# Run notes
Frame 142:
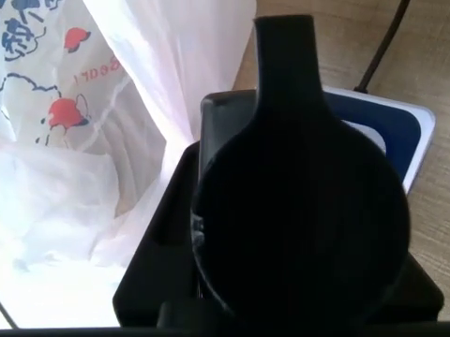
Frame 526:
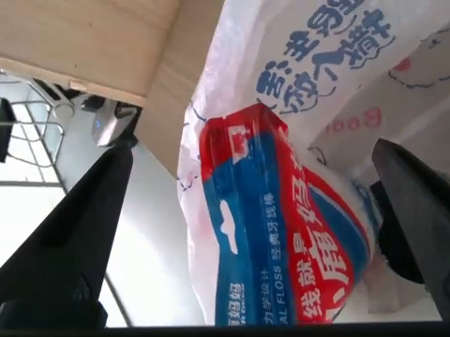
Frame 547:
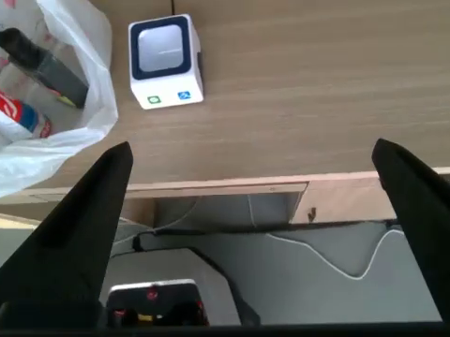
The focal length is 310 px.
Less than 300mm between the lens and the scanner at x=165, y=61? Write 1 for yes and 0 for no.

0

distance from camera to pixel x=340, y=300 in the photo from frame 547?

Approximately 1009mm

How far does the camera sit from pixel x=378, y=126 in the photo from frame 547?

Approximately 418mm

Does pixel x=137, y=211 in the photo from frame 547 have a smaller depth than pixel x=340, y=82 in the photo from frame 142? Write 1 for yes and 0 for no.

0

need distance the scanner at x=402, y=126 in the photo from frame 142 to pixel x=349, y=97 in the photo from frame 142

Approximately 27mm

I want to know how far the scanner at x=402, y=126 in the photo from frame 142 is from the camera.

Approximately 134mm

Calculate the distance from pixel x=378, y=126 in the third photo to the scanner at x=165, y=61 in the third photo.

Approximately 309mm

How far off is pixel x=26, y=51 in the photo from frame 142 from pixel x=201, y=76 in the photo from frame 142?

Approximately 193mm

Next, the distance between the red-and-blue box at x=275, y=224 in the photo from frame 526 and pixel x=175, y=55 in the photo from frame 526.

Approximately 388mm

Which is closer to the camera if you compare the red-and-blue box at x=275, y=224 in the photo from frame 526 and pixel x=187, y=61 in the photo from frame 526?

The red-and-blue box at x=275, y=224 in the photo from frame 526

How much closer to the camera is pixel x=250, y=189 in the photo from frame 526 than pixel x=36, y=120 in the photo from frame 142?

155mm

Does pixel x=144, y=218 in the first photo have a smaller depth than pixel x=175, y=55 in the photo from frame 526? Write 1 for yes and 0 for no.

1

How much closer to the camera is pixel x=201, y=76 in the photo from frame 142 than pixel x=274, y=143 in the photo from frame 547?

217mm

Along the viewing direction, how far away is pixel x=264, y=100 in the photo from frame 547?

Approximately 453mm

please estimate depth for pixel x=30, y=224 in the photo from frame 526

Approximately 2281mm

